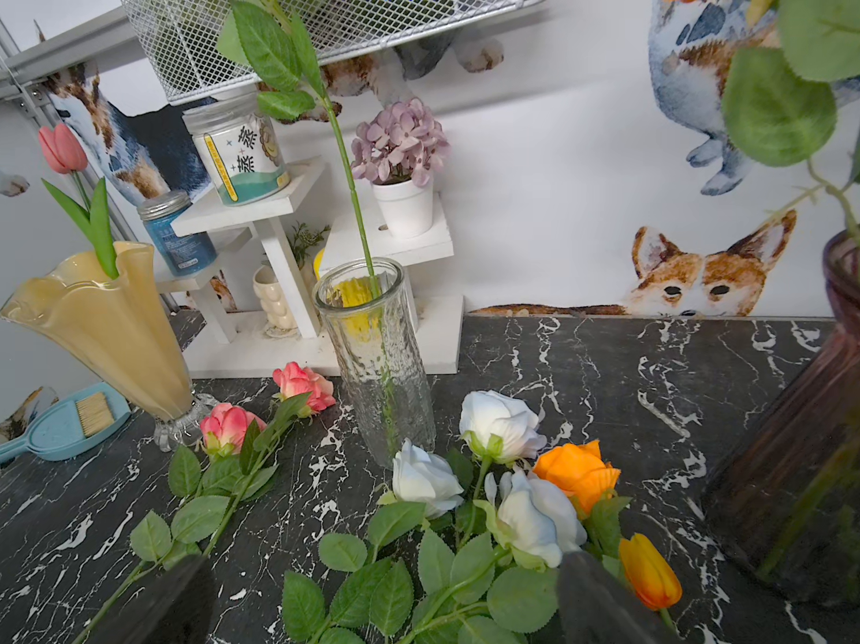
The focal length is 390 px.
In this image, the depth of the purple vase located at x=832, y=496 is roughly 21.7 cm.
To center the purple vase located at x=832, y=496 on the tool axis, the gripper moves 24.9 cm right and 7.7 cm down.
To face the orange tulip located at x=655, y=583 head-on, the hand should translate 18.0 cm right and 16.0 cm down.
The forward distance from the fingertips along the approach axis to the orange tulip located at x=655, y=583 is 10.7 cm.
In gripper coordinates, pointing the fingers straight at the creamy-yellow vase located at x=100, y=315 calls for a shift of 29.0 cm left and 5.7 cm down.
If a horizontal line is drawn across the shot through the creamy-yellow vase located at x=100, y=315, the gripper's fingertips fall below it.
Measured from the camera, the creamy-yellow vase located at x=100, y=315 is 38.9 cm away.
